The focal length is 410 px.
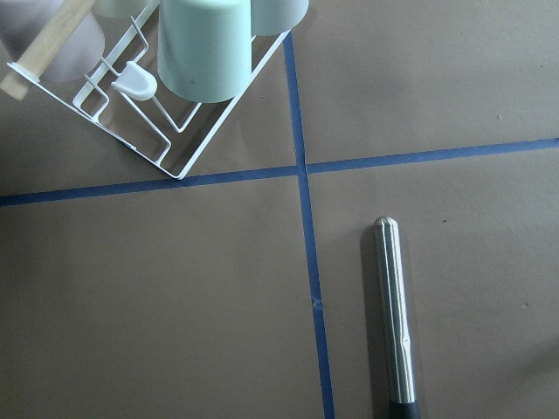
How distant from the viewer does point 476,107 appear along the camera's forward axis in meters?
0.412

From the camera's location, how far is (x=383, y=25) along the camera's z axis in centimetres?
41.7

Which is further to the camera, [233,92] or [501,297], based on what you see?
[501,297]

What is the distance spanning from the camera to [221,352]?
394mm

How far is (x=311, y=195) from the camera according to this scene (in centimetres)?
40.5

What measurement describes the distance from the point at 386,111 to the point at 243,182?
162mm

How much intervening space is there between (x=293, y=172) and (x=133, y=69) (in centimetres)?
19.3

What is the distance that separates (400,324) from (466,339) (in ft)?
0.247

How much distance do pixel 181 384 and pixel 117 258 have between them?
5.39 inches

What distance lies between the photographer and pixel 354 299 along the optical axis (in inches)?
15.68

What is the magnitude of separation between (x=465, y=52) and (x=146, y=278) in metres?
0.395

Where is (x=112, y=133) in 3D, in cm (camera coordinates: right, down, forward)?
(-15.3, -7.2, 37.1)

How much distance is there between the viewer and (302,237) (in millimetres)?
402

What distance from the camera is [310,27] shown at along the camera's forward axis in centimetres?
41.7

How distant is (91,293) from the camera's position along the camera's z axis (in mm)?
397

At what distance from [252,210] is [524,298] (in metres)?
0.282

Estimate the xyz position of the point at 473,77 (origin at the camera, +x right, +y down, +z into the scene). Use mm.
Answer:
(198, -138, 414)

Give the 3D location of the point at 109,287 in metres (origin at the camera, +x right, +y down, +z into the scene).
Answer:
(-0.167, 0.074, 0.398)

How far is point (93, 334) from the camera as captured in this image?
39.4cm

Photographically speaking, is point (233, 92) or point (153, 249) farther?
point (153, 249)

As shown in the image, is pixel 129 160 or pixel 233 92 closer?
pixel 233 92
